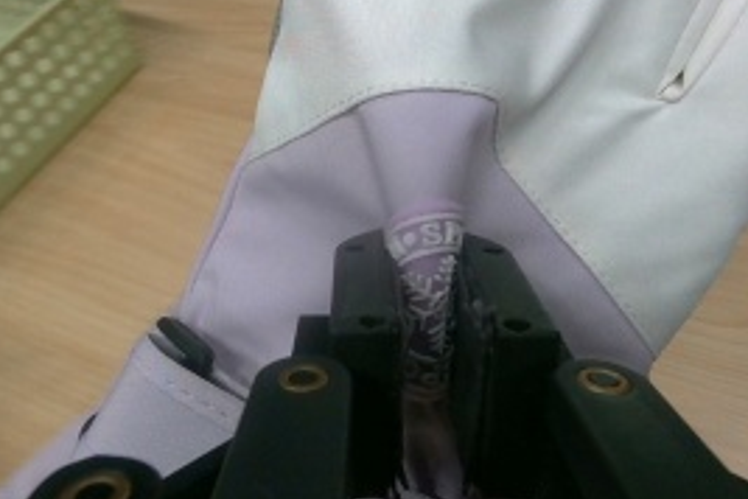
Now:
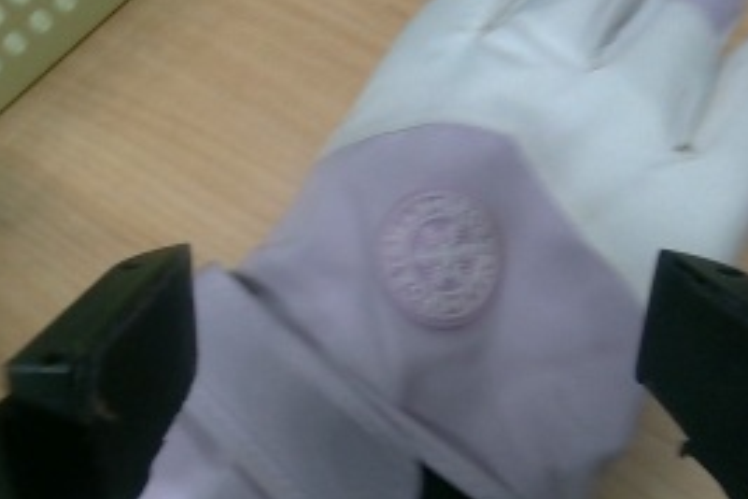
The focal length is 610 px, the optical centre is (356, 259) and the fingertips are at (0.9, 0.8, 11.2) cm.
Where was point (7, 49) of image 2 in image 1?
out of view
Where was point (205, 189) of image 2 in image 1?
[105, 307]
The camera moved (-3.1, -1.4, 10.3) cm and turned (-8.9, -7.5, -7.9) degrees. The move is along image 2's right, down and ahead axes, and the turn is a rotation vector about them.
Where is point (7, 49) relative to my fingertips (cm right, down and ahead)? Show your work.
In image 1: out of view, so can't triangulate
Estimated depth ≈ 25.8 cm
Right of the camera ≈ -14.9 cm
Down from the camera ≈ -9.0 cm
Offset = (right, down, depth) - fingertips = (-14.9, -9.0, 25.8) - (0.9, 0.8, 11.2) = (-15.8, -9.8, 14.6) cm
If I closed now, would that point be between the fingertips? no
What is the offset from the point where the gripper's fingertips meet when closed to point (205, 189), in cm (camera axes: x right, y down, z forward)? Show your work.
In image 1: (105, 307)
Lens distortion: small
Without the rotation = (105, 307) rotated by (8.9, 7.5, 7.9) degrees = (196, 184)
Disparity in x = 196 - 205 = -9 px, too small to triangulate
Estimated depth ≈ 23.7 cm
Right of the camera = (x - centre x) × depth / focal length = (205 - 356) × 23.7 / 610 = -5.9 cm
Down from the camera = (y - centre y) × depth / focal length = (189 - 259) × 23.7 / 610 = -2.7 cm
Offset = (right, down, depth) - fingertips = (-5.9, -2.7, 23.7) - (0.9, 0.8, 11.2) = (-6.8, -3.5, 12.5) cm
If I closed now, would that point be between the fingertips? no
